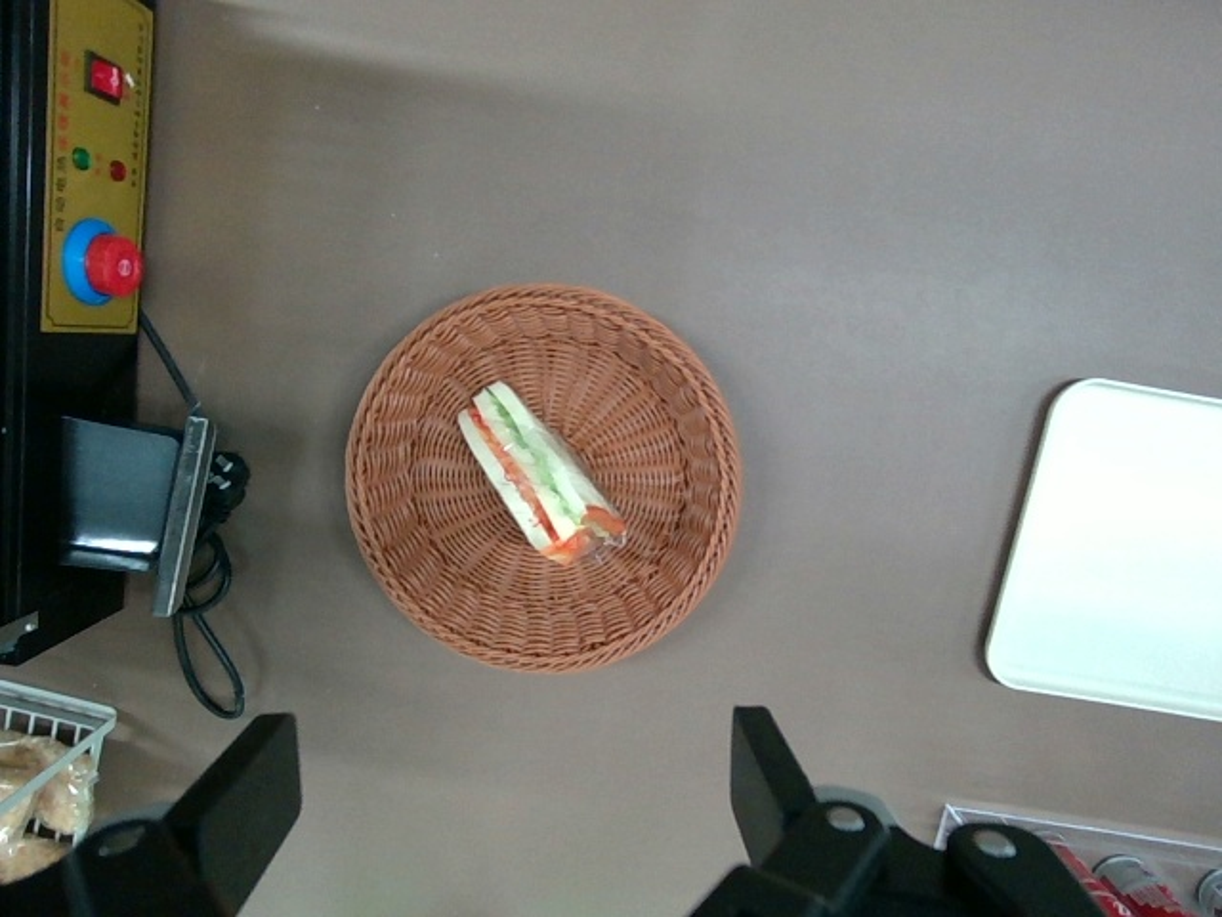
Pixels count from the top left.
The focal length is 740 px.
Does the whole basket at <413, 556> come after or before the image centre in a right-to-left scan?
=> after
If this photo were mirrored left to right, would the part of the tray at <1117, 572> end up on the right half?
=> no
